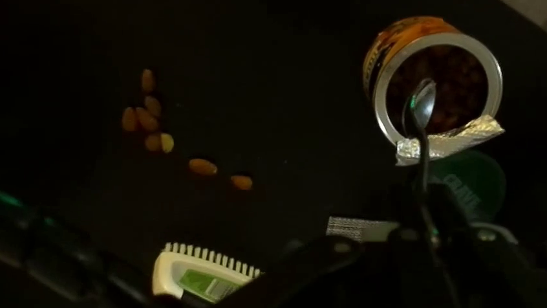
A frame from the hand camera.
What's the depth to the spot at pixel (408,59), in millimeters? The spot at pixel (408,59) sits about 311 millimeters away.
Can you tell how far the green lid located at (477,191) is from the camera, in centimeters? 39.1 centimeters or so.
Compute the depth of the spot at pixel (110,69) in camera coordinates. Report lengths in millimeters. Roughly 366 millimeters from the viewpoint.
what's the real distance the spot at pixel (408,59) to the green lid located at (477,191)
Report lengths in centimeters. Around 15.1 centimeters, point to point.
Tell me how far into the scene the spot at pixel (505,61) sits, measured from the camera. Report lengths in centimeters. 34.9 centimeters.
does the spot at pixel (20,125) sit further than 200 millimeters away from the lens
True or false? True
